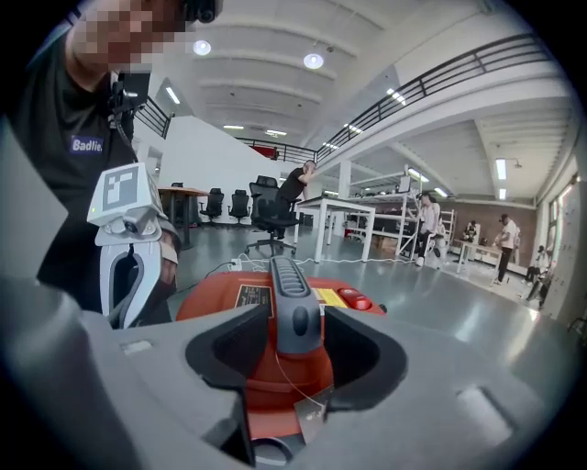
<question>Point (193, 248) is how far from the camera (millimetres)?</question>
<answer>1569</answer>
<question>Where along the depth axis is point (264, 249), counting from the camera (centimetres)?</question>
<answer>189.6</answer>
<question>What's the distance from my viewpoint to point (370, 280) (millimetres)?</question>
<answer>1152</answer>
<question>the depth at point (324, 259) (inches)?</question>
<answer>66.2</answer>
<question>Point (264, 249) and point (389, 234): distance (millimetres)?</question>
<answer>2282</answer>
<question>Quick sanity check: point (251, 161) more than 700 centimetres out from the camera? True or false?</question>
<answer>False.</answer>
